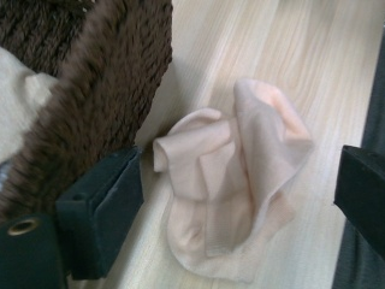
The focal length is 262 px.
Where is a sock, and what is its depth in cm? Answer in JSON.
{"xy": [230, 185], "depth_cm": 19.7}
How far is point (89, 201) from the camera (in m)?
0.062
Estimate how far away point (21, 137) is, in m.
0.155
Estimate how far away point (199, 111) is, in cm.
19.8
